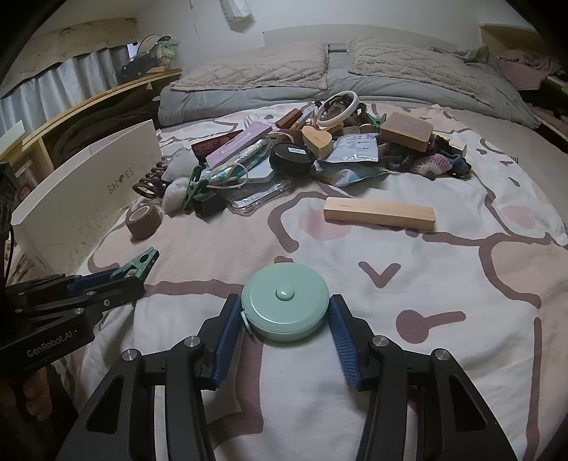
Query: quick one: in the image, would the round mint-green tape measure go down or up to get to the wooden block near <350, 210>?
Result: up
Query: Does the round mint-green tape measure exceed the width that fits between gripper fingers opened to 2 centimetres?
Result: yes
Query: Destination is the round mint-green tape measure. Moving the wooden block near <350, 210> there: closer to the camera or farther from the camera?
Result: closer
